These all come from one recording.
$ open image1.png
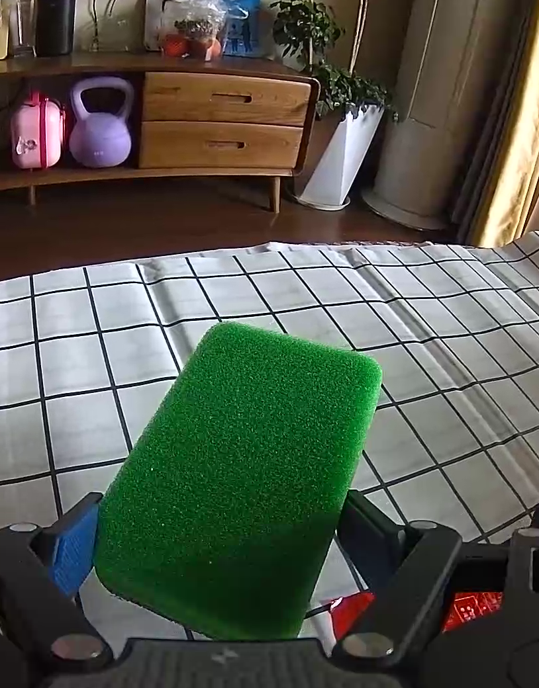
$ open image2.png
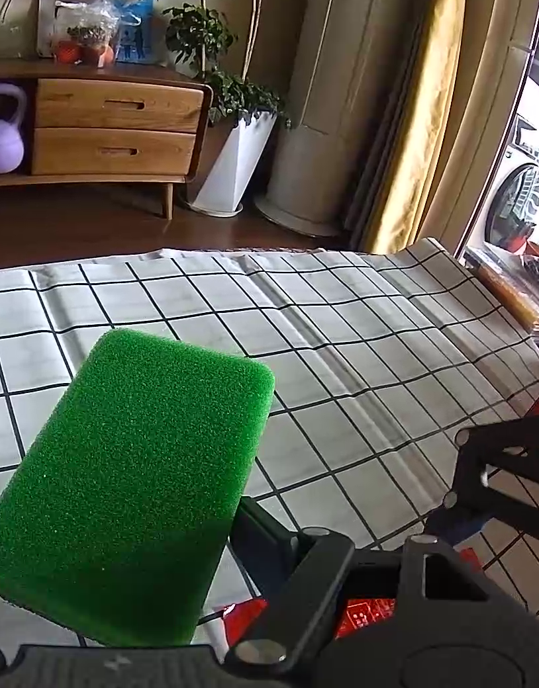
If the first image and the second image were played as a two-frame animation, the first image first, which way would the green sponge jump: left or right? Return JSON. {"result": "left"}
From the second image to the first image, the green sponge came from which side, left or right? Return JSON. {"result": "left"}
